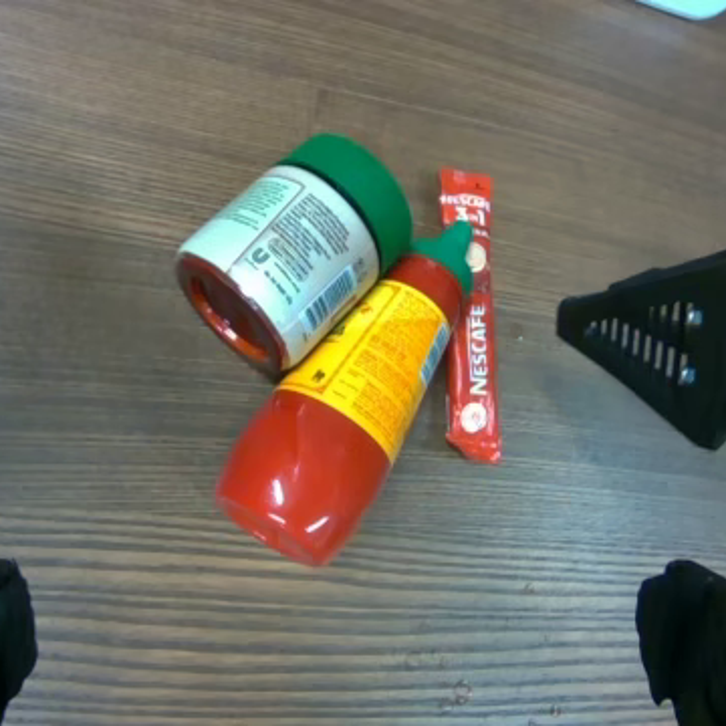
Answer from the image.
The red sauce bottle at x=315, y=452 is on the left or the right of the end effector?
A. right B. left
B.
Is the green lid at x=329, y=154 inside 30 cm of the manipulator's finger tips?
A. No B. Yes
B.
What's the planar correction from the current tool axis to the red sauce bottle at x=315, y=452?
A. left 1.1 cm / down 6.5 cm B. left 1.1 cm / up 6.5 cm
A.
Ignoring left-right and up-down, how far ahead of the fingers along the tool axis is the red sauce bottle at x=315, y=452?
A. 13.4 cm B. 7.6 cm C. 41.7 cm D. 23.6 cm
A.
